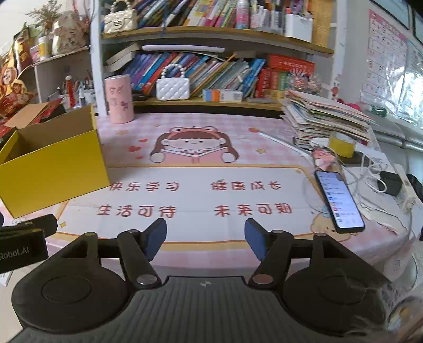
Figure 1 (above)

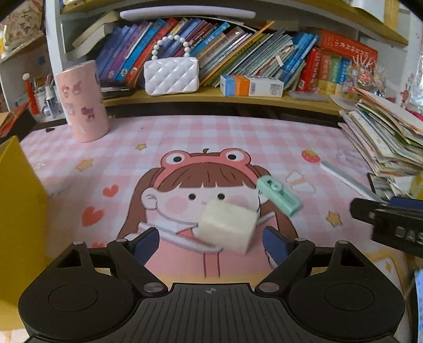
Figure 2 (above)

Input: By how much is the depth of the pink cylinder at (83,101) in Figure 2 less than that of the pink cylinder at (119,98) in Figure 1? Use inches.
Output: 11.1 inches
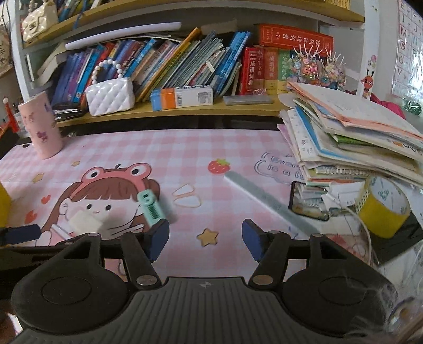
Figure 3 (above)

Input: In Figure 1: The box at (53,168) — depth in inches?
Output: 10.7 inches
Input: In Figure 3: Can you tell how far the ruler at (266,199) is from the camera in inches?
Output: 10.8 inches
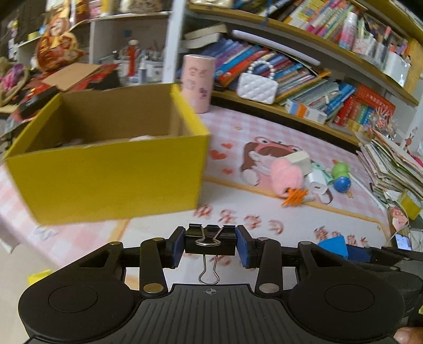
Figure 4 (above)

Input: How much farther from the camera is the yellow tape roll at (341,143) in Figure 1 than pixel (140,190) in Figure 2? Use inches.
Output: 7.6 inches
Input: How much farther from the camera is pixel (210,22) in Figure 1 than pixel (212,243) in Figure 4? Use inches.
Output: 18.3 inches
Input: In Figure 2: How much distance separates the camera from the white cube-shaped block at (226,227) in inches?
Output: 7.3 inches
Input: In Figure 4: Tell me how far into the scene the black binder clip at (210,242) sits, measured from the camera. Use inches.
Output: 5.1 inches
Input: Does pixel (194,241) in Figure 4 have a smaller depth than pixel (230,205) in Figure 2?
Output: yes
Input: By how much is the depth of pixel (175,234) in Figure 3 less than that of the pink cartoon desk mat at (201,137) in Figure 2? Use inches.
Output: 4.7 inches
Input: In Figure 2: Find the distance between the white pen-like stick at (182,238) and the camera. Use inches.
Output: 8.4 inches
